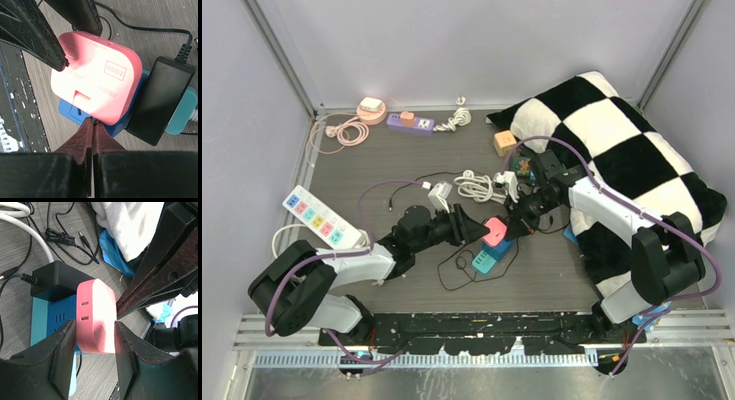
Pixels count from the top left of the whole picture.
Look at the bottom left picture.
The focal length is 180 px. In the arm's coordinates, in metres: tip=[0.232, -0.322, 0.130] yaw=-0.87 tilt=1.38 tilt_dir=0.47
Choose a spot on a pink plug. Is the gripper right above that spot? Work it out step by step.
Pink plug: at (95, 315)
Spot straight below the gripper: (94, 323)
Error right in the image: about -0.005 m
Error up in the image: about 0.004 m
Image right, in the arm's axes = (cos(yaw), sin(yaw)) = (cos(-0.87), sin(-0.87)) = (0.645, -0.764)
Image up, in the arm's axes = (-sin(yaw), cos(yaw)) = (0.764, 0.645)
Move = error right * image right + error up * image up = -0.005 * (0.645, -0.764) + 0.004 * (0.764, 0.645) = (0.000, 0.006) m
Goal = tip + move = (0.232, -0.322) + (0.000, 0.006) = (0.232, -0.316) m
Length of the move = sqrt(0.000^2 + 0.006^2) = 0.006 m
Lined up (within 0.02 m)? 0.006 < 0.02, so yes
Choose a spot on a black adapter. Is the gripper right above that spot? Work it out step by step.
Black adapter: at (54, 280)
Spot straight below the gripper: (94, 323)
Error right in the image: about -0.019 m
Error up in the image: about 0.045 m
Image right, in the arm's axes = (cos(yaw), sin(yaw)) = (cos(-0.87), sin(-0.87)) = (0.645, -0.764)
Image up, in the arm's axes = (-sin(yaw), cos(yaw)) = (0.764, 0.645)
Move = error right * image right + error up * image up = -0.019 * (0.645, -0.764) + 0.045 * (0.764, 0.645) = (0.022, 0.044) m
Goal = tip + move = (0.232, -0.322) + (0.022, 0.044) = (0.254, -0.278) m
Length of the move = sqrt(0.022^2 + 0.044^2) = 0.049 m
Lined up (within 0.02 m)? 0.049 >= 0.02, so no
